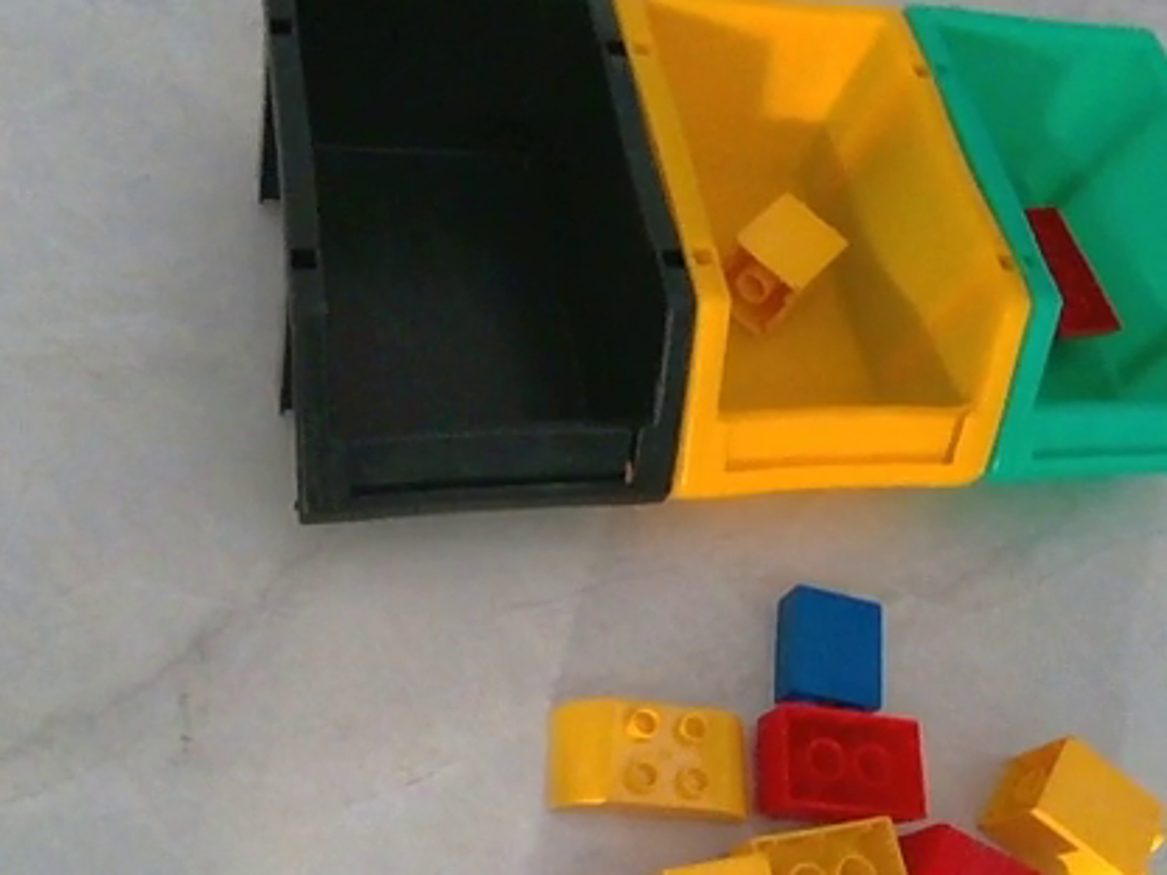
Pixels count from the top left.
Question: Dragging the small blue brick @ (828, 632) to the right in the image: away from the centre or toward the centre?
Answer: away from the centre

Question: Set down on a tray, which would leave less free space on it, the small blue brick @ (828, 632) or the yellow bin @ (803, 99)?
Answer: the yellow bin

